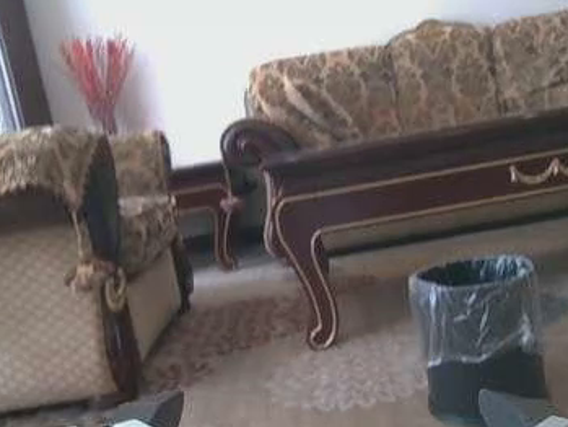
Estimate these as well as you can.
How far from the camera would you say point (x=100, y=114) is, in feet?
11.6 feet
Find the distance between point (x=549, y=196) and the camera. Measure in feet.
8.7 feet
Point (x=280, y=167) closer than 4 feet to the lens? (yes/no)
No
